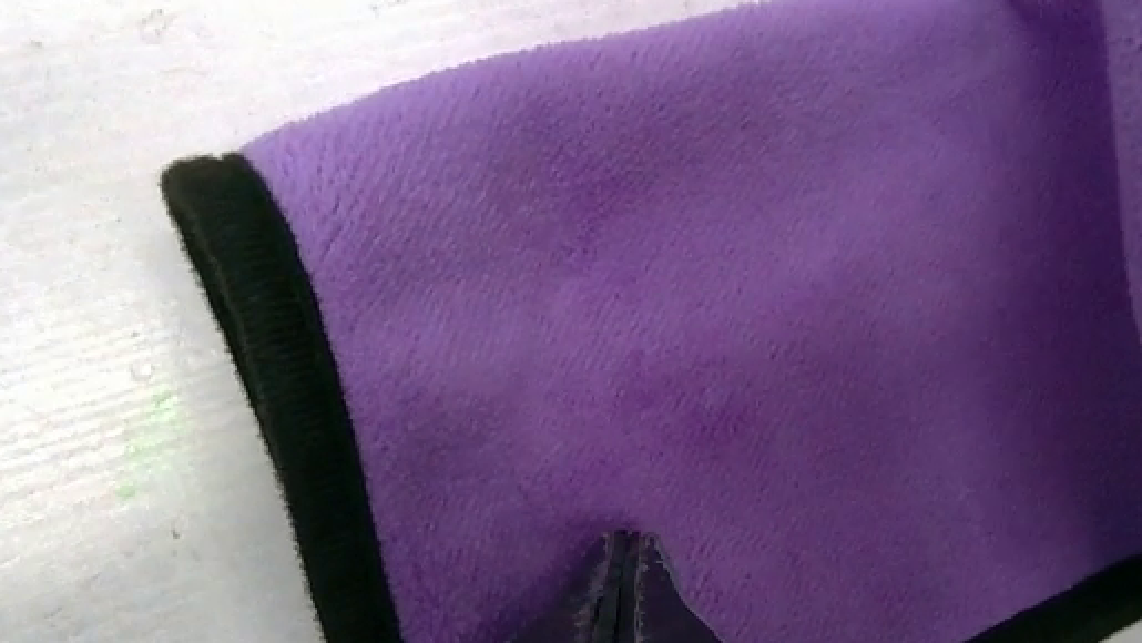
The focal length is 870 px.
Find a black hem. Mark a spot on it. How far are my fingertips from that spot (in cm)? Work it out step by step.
Where the fingertips would meet: at (631, 549), depth ~ 14.8 cm
Black hem: at (238, 242), depth ~ 12.0 cm
Ahead = object depth - fingertip depth = 12.0 - 14.8 = -2.8 cm
Right of the fingertips ~ -5.4 cm
Down from the fingertips ~ -4.7 cm
Straight-line distance = sqrt(ahead**2 + right**2 + down**2) = sqrt((-2.8)**2 + (-5.4)**2 + (-4.7)**2) = 7.7 cm
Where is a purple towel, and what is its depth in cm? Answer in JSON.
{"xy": [939, 293], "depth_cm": 17.2}
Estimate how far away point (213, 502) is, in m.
0.135
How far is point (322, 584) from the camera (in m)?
0.125
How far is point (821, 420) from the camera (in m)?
0.164
